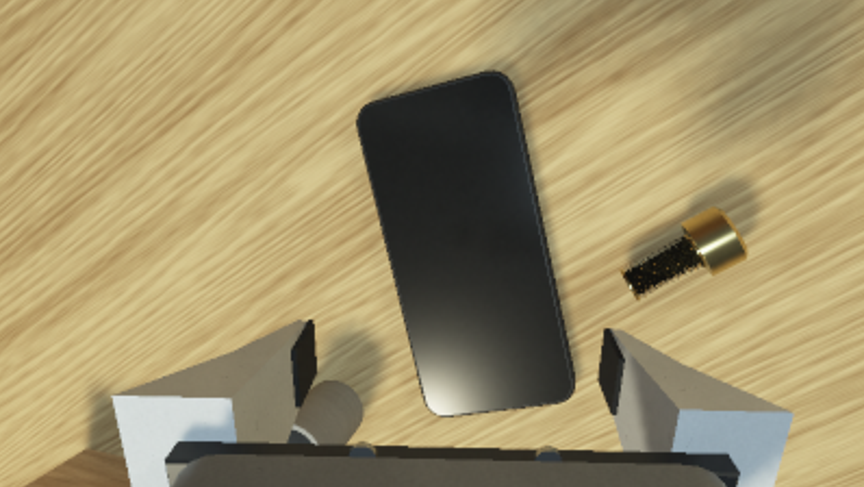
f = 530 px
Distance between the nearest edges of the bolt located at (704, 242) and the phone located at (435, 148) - 3cm
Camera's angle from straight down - 18 degrees
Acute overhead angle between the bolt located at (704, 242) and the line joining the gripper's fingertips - 34 degrees
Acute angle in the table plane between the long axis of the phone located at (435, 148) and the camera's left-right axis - 76 degrees
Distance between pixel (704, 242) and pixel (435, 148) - 12cm
